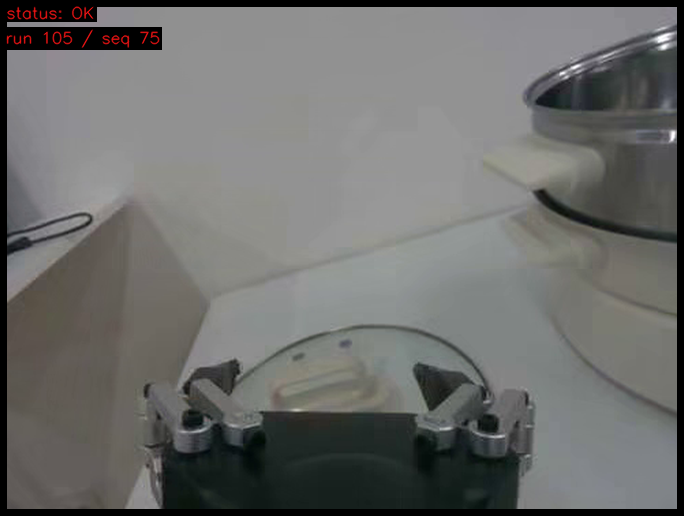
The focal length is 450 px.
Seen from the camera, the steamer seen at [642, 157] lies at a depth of twenty-six centimetres.
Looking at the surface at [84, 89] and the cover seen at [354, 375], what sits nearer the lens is the cover seen at [354, 375].
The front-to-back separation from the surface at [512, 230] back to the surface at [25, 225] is twenty-nine centimetres.
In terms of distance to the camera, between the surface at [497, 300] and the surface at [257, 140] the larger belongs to the surface at [257, 140].
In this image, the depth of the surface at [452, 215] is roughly sixty-eight centimetres.
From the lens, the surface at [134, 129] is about sixty-one centimetres away.
